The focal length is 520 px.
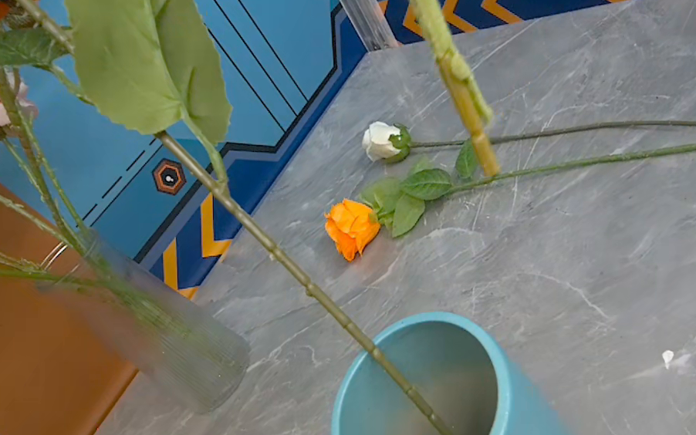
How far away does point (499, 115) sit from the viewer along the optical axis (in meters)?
0.629

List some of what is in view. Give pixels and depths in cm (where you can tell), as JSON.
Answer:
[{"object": "white rose", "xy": [383, 141], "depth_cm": 65.9}, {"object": "clear ribbed glass vase", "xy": [167, 338]}]

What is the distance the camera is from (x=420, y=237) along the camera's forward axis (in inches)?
22.21

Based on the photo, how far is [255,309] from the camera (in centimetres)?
64.2

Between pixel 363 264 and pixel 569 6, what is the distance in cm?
50.1

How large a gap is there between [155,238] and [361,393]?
597mm

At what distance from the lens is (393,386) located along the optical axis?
0.216m

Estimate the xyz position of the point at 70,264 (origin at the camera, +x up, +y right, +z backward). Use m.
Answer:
(-0.041, -0.244, -0.503)

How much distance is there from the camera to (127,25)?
0.648 feet

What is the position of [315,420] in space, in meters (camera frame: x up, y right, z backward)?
(-0.178, -0.028, -0.482)

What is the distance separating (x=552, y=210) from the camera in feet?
1.595

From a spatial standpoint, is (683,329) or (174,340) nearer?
(683,329)

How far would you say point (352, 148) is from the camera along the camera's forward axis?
765 millimetres

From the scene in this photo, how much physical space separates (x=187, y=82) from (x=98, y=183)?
535 millimetres

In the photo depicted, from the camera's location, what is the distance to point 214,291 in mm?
716

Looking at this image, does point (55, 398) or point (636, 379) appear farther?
point (55, 398)

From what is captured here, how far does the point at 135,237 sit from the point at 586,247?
564 mm

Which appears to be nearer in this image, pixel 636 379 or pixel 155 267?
pixel 636 379
